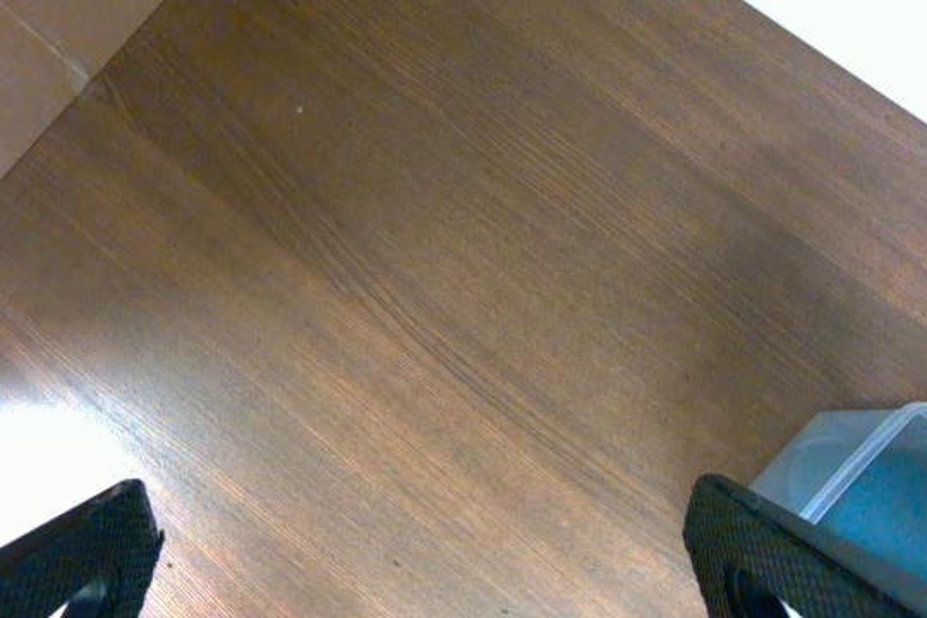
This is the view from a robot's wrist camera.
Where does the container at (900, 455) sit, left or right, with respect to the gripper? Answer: right
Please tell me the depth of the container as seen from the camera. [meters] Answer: 0.372 meters
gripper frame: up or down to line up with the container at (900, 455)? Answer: down
